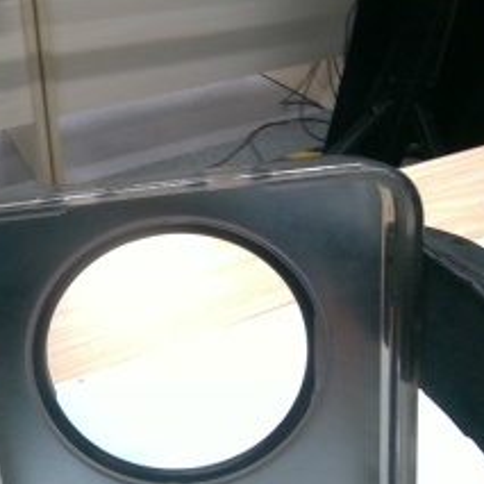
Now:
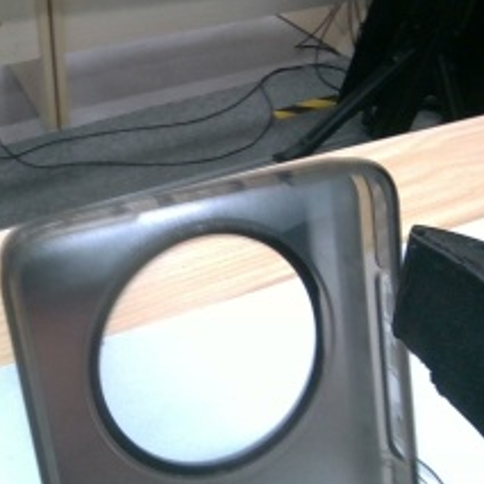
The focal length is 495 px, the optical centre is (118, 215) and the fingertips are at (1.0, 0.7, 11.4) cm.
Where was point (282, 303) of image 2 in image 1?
[275, 328]
